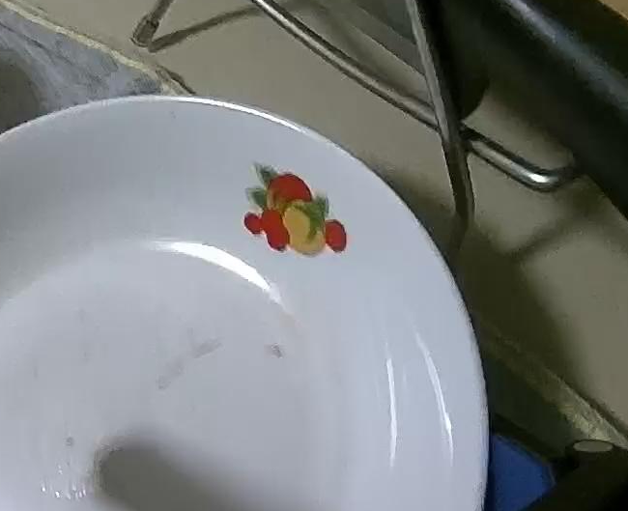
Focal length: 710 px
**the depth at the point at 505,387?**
15.8 cm

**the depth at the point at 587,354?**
16.0 cm

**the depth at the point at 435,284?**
14.1 cm

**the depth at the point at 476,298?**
17.2 cm

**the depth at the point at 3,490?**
16.5 cm

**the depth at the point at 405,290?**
14.8 cm

